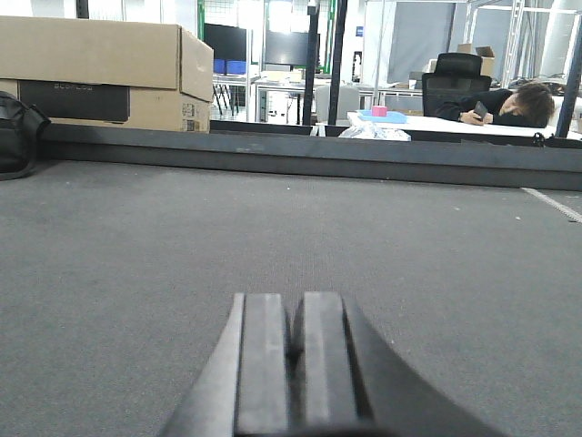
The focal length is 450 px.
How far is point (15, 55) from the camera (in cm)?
93.2
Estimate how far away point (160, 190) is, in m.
0.790
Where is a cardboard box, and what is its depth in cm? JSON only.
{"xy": [125, 75], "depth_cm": 92.8}
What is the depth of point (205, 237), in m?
0.595
